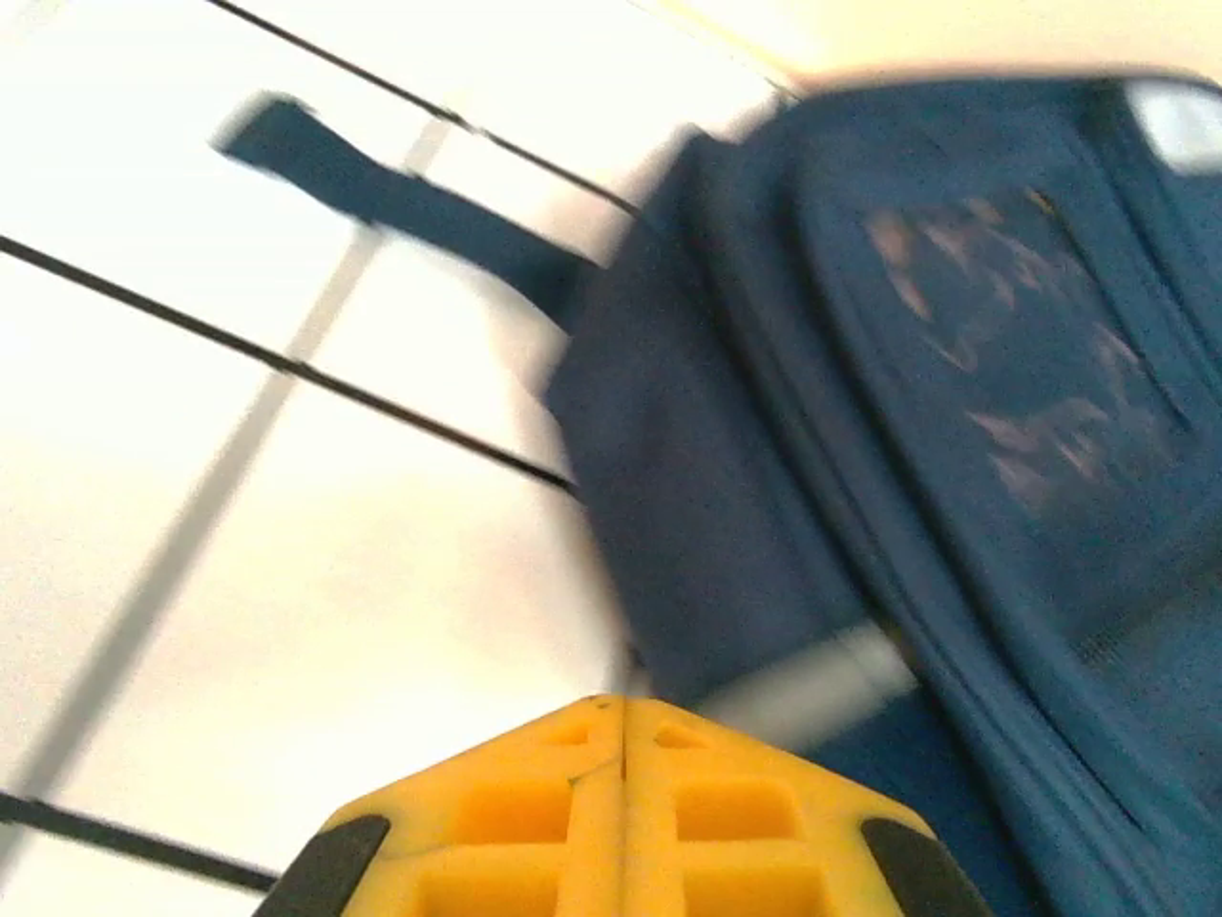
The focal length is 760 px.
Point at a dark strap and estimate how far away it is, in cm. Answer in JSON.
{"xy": [281, 142], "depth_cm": 20.4}
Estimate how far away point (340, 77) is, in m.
0.222
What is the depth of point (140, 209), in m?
0.183
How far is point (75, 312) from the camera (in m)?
0.168
